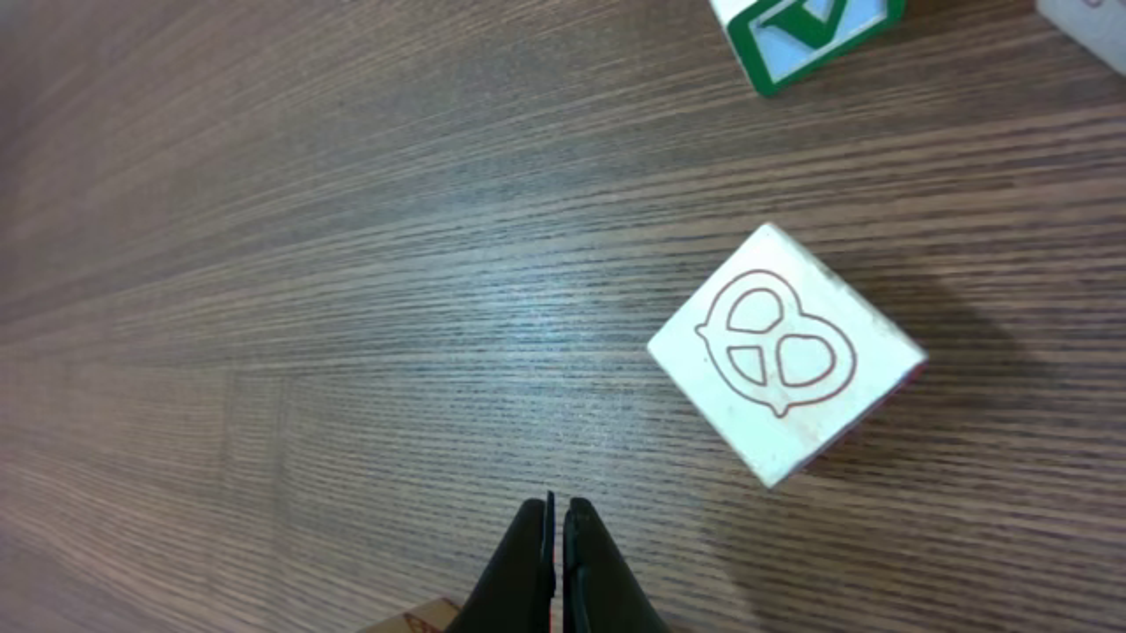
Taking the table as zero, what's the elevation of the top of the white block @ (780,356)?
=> 3.2 cm
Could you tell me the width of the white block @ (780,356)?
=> 3.0 cm
